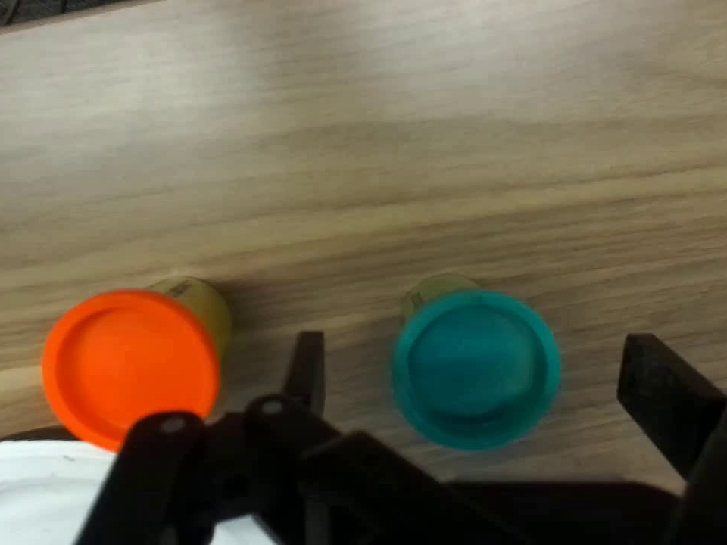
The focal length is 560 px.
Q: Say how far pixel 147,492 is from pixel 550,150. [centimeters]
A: Close to 17.5 cm.
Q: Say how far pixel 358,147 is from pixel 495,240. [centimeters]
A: Close to 6.3 cm.
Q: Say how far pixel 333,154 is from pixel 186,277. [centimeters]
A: Close to 7.3 cm.
